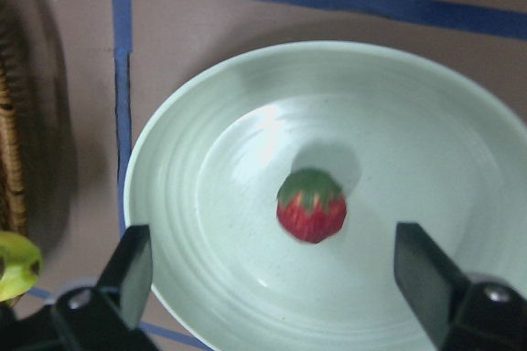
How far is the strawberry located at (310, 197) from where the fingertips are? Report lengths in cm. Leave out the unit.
4.0
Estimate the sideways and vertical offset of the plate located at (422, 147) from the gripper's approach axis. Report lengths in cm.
right 6.4 and up 2.6
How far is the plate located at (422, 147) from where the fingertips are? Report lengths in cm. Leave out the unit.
7.5
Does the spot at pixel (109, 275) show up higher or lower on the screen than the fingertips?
lower
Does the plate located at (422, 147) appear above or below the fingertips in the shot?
above
